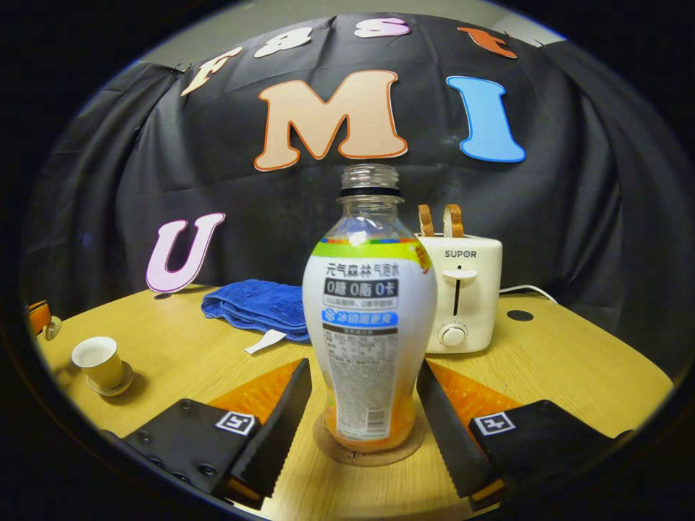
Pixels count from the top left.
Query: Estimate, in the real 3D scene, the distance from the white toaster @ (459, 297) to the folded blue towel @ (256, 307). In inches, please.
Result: Roughly 13.4 in.
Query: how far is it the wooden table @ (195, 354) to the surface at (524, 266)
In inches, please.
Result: Roughly 27.2 in.
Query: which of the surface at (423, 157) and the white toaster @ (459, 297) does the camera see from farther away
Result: The surface at (423, 157).
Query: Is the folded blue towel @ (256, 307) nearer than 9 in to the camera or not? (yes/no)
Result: No.
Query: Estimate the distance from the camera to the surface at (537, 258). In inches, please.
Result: Roughly 16.4 in.
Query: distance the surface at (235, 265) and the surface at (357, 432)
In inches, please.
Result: Roughly 26.3 in.
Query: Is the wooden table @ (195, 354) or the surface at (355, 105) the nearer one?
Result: The wooden table @ (195, 354).
